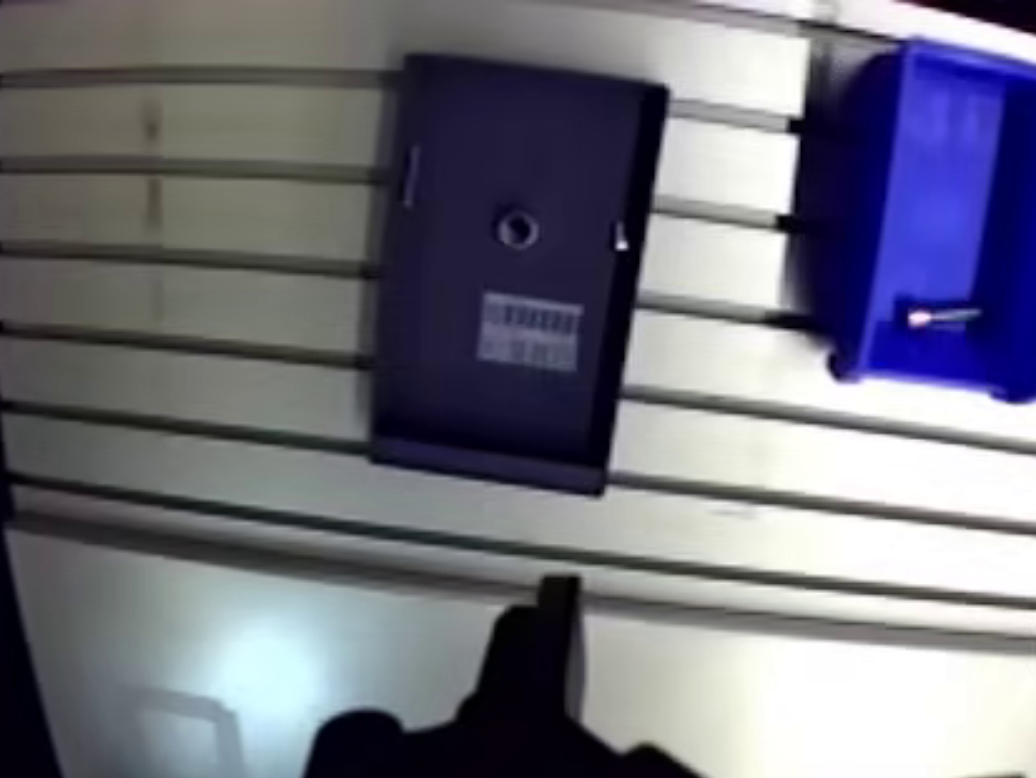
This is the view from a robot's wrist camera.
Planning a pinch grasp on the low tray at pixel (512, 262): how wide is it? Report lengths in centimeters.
13.0 centimeters, roughly.
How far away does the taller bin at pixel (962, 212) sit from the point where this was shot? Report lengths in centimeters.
I'd estimate 46.3 centimeters.
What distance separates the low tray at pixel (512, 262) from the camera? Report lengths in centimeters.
About 47.0 centimeters from the camera.
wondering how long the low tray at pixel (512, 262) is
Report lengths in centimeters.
I'd say 20.9 centimeters.
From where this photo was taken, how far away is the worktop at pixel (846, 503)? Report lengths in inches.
It's about 21.1 inches away.
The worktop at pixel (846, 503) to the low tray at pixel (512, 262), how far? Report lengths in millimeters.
That's roughly 226 millimeters.
